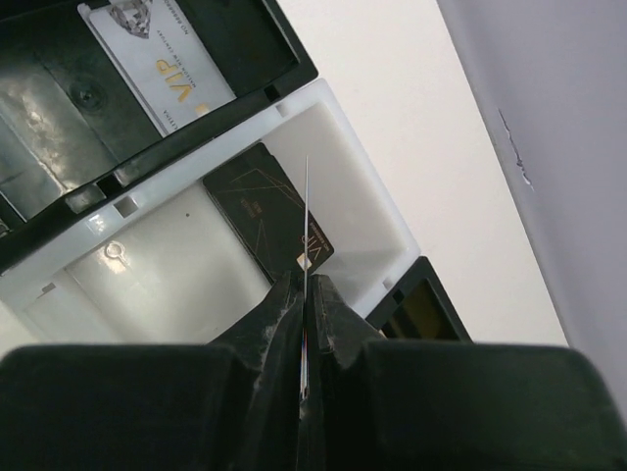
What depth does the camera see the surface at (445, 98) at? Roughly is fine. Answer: 39 centimeters
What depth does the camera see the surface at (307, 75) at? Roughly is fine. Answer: 20 centimeters
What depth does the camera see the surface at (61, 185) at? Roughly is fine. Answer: 20 centimeters
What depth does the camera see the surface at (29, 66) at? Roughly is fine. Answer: 20 centimeters
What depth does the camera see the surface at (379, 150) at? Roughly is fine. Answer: 34 centimeters
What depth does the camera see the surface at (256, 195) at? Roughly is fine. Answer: 26 centimeters
